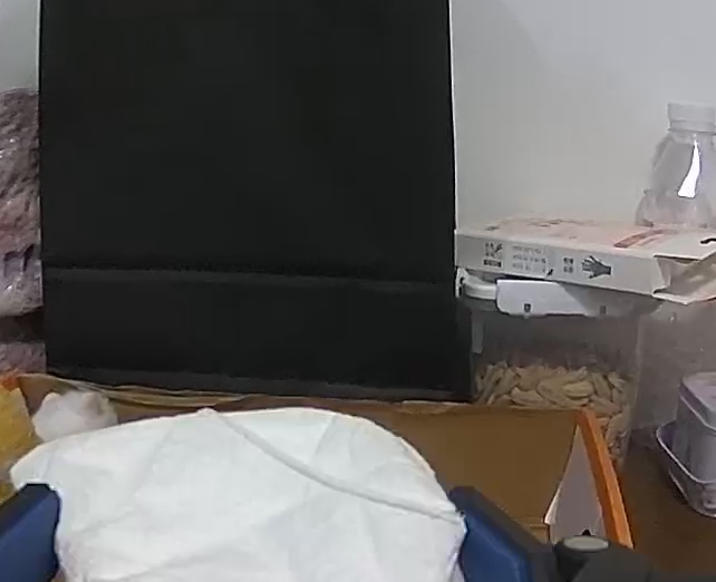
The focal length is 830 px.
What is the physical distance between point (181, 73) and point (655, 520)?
1.198 feet

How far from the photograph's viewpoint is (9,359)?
515 mm

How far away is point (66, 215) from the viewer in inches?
18.84

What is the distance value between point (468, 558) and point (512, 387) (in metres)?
0.355

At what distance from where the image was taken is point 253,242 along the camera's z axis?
1.522 ft

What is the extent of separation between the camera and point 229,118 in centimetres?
45.3

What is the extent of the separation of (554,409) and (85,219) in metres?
0.291

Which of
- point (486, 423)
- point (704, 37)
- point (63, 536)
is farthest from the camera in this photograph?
point (704, 37)

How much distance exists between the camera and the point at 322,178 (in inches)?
17.69

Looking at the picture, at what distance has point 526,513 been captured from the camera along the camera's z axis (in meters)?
0.422

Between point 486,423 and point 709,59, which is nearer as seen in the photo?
point 486,423

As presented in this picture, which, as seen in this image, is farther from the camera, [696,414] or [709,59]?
[709,59]

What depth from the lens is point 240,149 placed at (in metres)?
0.455

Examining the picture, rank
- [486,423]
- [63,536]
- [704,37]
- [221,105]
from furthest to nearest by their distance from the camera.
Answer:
1. [704,37]
2. [221,105]
3. [486,423]
4. [63,536]

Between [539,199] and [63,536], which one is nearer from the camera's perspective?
[63,536]

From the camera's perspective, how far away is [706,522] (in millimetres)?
424

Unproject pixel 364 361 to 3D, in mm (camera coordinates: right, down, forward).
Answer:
(4, 40, 465)

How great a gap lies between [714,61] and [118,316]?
42.2 cm

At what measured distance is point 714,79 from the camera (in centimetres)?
51.0

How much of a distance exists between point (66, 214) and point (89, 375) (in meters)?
0.101

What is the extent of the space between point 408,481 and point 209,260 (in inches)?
13.78

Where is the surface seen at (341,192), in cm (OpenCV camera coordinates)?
(-0.8, -5.3, 44.8)

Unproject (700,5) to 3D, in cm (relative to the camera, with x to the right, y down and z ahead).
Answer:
(23.4, -19.0, 50.0)
